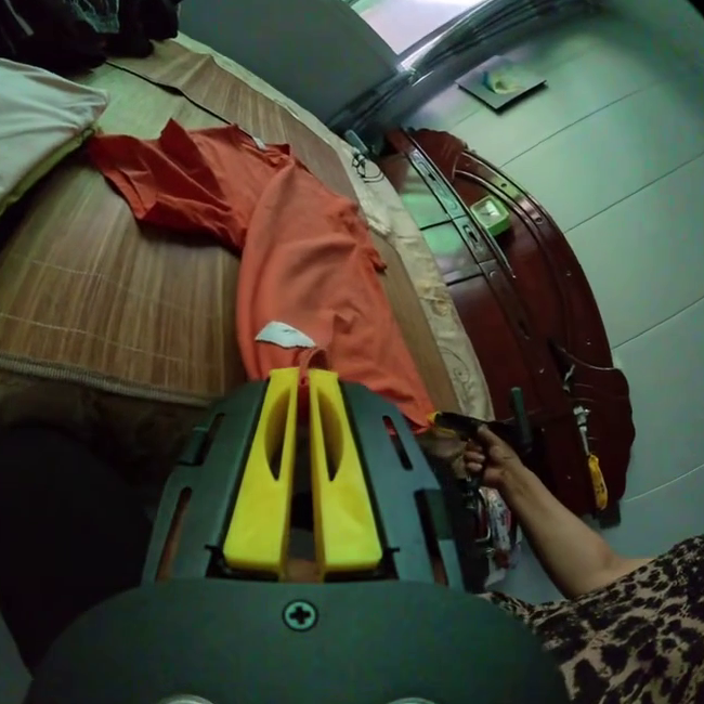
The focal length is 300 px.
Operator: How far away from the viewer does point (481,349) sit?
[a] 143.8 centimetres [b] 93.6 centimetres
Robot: a
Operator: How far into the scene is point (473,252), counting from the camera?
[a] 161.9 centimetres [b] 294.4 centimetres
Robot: a
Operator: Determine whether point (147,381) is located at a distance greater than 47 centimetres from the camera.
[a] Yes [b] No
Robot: b
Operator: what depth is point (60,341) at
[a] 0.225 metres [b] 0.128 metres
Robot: a
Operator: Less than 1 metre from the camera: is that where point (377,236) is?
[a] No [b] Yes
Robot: a
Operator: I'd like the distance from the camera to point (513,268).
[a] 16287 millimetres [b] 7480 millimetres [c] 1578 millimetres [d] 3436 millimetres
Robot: c
